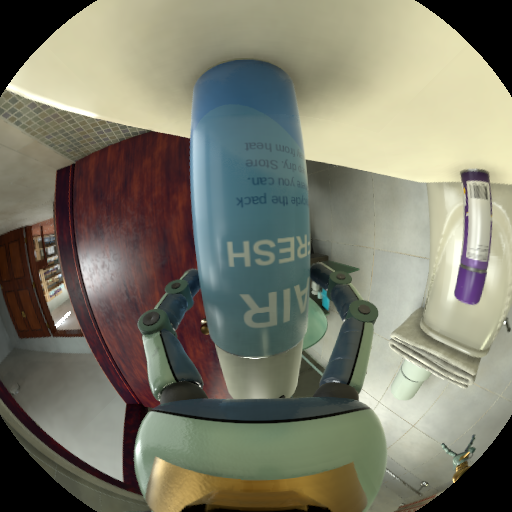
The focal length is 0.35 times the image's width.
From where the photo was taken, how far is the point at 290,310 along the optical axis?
0.207ft

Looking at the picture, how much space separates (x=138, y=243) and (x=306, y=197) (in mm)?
896

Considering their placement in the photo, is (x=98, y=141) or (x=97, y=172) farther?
(x=97, y=172)

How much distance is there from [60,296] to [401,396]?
27.047 feet

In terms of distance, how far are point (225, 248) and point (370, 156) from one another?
0.192 meters

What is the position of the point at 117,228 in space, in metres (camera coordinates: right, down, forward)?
(-0.690, -0.137, 0.715)

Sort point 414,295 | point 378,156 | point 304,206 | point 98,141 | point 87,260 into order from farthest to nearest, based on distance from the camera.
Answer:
point 87,260, point 98,141, point 414,295, point 378,156, point 304,206

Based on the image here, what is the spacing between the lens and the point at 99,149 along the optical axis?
0.617 meters

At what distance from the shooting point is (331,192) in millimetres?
713

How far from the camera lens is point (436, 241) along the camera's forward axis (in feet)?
0.801

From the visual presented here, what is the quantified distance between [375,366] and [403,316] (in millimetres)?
275

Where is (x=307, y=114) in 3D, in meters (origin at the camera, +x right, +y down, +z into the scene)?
(0.032, -0.089, 0.086)

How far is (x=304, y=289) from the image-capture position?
67 mm

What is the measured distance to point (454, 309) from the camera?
202 millimetres

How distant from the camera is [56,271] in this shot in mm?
3625

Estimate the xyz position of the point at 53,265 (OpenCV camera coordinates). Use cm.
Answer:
(-697.1, 32.7, 341.3)

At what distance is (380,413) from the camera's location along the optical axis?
18.29 inches

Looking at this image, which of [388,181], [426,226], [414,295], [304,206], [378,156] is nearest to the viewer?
[304,206]

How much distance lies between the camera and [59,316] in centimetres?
287.7

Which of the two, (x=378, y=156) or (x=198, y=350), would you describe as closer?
(x=378, y=156)

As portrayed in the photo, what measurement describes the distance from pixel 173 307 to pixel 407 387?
2.173ft

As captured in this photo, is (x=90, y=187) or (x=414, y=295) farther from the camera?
(x=90, y=187)
